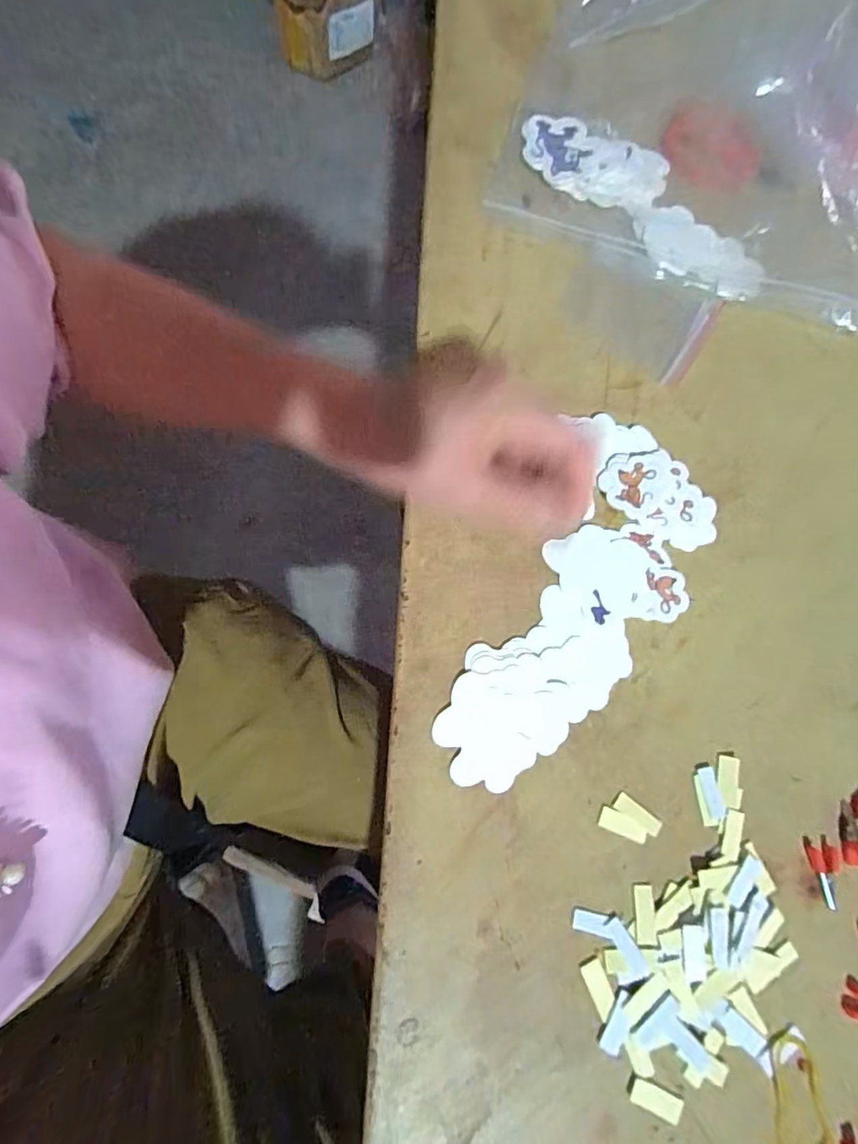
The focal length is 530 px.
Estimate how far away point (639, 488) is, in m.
0.34
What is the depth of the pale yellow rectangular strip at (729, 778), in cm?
30.9
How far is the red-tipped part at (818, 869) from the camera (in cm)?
30.1
